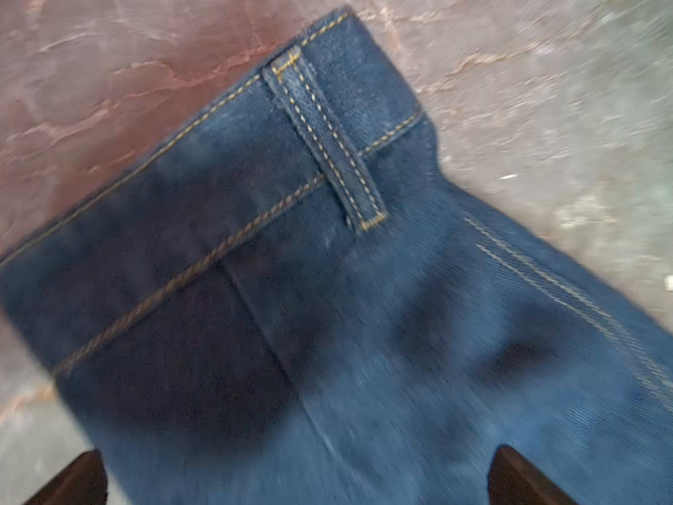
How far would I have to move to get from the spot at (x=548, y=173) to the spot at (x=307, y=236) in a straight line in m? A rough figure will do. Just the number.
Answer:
0.13
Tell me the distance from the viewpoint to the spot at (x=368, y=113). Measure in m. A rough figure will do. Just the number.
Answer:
0.18
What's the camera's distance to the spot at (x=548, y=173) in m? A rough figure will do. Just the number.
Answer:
0.21
